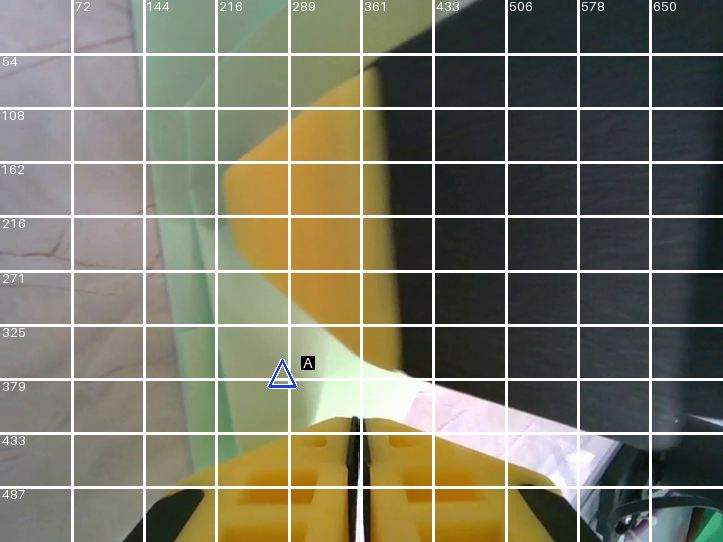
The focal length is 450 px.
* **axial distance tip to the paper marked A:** 1.3 cm
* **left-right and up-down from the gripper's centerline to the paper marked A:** left 1.7 cm, up 0.7 cm
